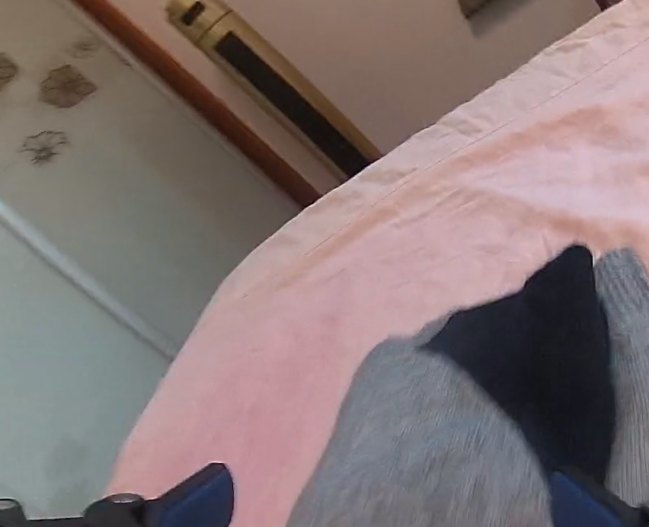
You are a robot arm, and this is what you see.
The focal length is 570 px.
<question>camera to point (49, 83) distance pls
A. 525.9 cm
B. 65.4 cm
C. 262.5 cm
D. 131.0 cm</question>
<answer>D</answer>
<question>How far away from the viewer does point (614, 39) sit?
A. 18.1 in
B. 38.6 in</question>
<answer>A</answer>
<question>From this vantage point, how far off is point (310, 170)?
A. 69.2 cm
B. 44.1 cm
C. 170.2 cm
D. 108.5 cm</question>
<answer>C</answer>
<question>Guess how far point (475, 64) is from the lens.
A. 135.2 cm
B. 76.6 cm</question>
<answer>A</answer>
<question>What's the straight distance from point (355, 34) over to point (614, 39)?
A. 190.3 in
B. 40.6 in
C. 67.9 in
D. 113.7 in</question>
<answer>B</answer>
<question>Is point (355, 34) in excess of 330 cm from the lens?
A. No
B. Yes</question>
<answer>A</answer>
